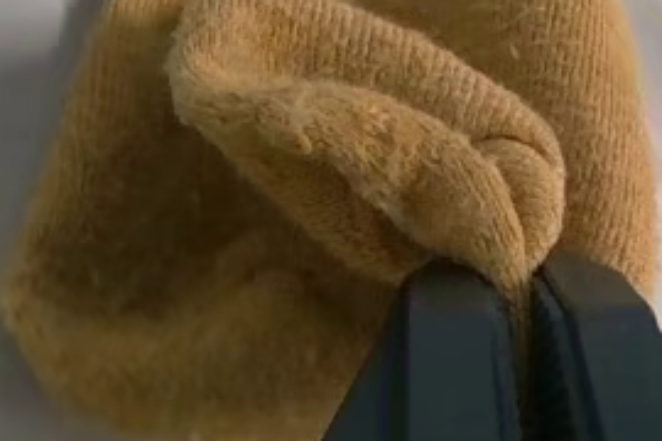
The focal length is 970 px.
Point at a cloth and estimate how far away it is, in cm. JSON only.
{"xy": [359, 69], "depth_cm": 10.8}
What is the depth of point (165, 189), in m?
0.129
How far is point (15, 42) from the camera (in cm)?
13.5
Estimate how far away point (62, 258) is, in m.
0.119
